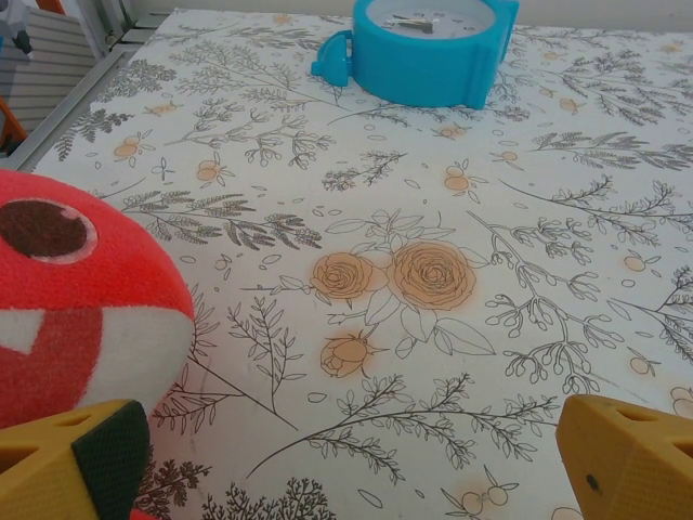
the red plush monster distance from fingertips: 71 millimeters
the blue clock along-axis offset from fingertips: 219 millimeters
Vertical direction from the gripper axis to the blue clock in wrist view: up
L/R offset from the jaws to the blue clock: right: 40 millimeters
